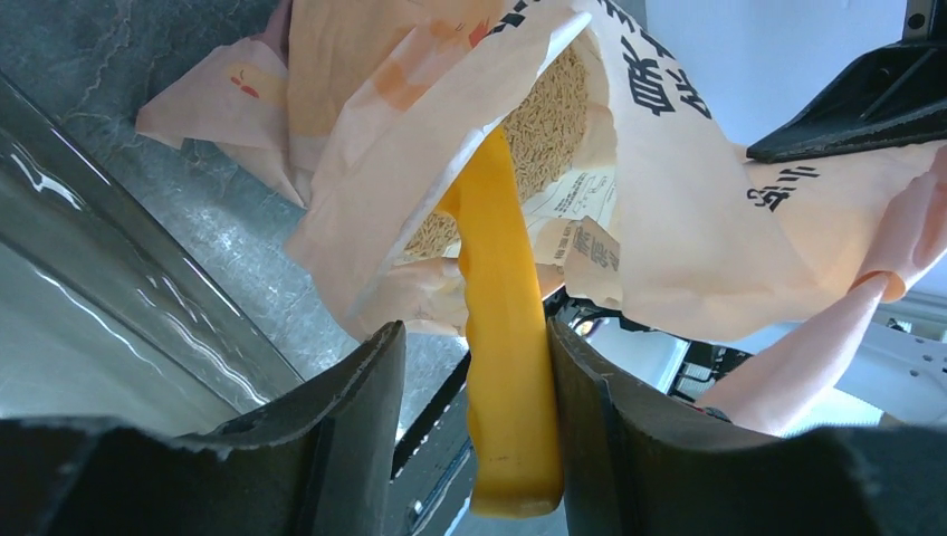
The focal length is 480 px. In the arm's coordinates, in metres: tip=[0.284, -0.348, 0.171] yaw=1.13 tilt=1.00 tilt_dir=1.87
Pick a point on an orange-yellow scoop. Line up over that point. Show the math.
Orange-yellow scoop: pixel (510, 391)
Where the gripper would land: (240, 249)
Error right in the image ≈ -0.023 m (as if seen from straight overhead; perspective puts the point's pixel right of the landing spot)
Error up in the image ≈ -0.001 m
Image right, in the arm's axes = (cos(yaw), sin(yaw)) = (cos(1.13), sin(1.13)) = (0.427, 0.904)
Image up, in the arm's axes = (-sin(yaw), cos(yaw)) = (-0.904, 0.427)
Move = error right * image right + error up * image up = -0.023 * (0.427, 0.904) + (-0.001) * (-0.904, 0.427) = (-0.009, -0.021) m
New position = tip + move = (0.284, -0.348) + (-0.009, -0.021) = (0.275, -0.369) m
Length of the move = sqrt((-0.009)^2 + (-0.021)^2) = 0.023 m
Lined up before the move (within 0.02 m)? 0.023 >= 0.02, so no
